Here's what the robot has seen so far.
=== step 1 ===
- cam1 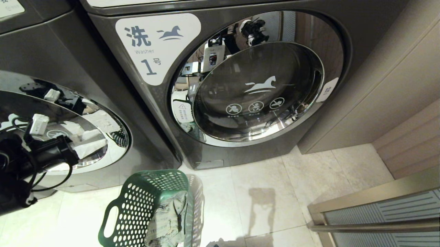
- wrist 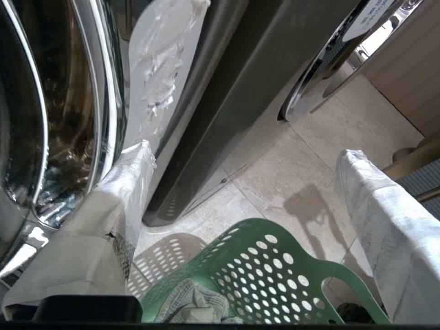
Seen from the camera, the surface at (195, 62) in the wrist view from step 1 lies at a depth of 6.5 in.
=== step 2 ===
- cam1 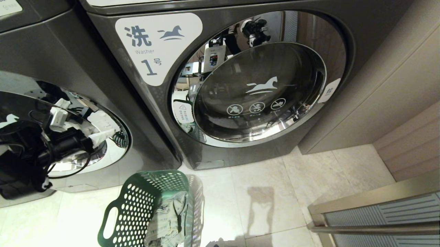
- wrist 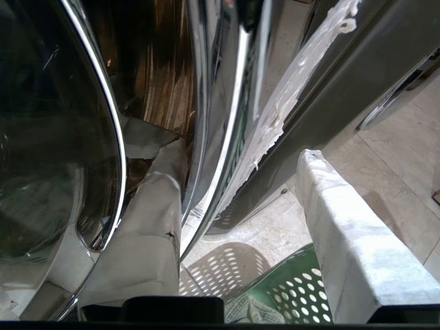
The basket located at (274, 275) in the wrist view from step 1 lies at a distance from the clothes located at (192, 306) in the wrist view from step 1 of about 8.0 in.
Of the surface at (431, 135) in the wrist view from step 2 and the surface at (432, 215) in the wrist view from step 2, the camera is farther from the surface at (431, 135) in the wrist view from step 2.
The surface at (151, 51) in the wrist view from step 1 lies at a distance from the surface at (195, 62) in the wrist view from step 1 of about 2.6 in.
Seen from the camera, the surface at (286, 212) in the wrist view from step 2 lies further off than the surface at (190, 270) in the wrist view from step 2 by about 4.4 in.
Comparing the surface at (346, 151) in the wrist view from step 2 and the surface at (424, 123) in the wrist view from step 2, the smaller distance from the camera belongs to the surface at (346, 151) in the wrist view from step 2.
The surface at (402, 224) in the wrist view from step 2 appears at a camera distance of 31.4 in.
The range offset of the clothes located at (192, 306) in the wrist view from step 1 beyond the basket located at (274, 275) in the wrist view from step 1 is 3.8 in.
